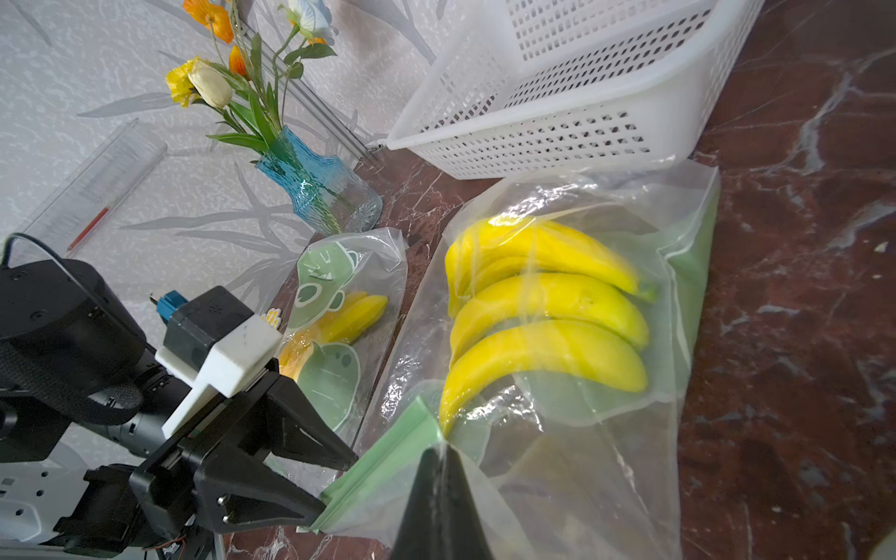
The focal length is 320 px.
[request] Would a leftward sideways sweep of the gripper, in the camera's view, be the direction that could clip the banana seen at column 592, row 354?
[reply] no
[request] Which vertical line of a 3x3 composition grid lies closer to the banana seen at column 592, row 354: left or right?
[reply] right
